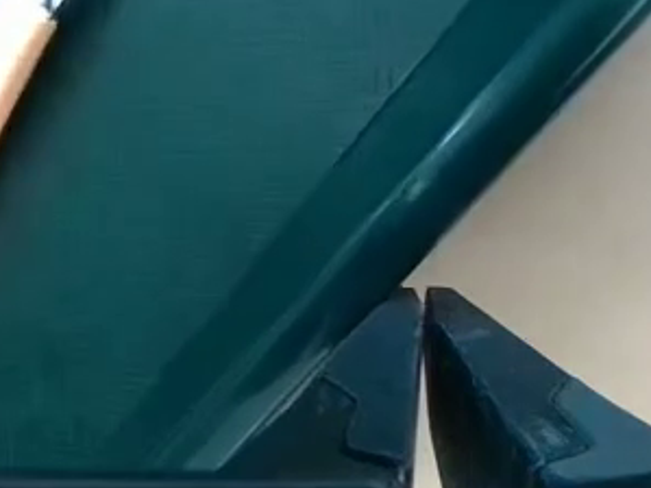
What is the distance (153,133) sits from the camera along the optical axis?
0.501 feet

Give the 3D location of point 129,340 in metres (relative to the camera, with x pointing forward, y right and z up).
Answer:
(0.162, -0.044, -0.022)

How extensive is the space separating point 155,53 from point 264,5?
0.086 feet

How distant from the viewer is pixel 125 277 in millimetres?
160

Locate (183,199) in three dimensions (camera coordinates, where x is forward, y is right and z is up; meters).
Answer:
(0.153, -0.030, 0.010)

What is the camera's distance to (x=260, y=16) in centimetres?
14.3

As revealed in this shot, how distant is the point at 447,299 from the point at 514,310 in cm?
6.4

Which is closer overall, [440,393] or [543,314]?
[440,393]

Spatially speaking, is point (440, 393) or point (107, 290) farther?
point (107, 290)

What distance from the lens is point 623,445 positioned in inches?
2.38

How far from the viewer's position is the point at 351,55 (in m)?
0.139

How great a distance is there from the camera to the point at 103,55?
0.154 m

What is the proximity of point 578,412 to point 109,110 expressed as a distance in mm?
122

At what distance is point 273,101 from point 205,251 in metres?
0.035

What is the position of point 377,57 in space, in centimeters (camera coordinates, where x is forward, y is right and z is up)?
(13.8, 1.0, 3.7)

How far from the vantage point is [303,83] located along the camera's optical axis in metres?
0.142

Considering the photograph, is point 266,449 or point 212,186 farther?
point 212,186

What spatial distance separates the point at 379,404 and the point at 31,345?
0.412 ft

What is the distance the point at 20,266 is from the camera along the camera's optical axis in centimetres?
16.8

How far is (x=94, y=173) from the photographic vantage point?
158 millimetres

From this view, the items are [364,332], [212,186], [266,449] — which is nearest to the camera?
[266,449]

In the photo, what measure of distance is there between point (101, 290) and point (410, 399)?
109 mm

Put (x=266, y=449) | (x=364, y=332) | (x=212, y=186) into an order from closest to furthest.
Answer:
1. (x=266, y=449)
2. (x=364, y=332)
3. (x=212, y=186)
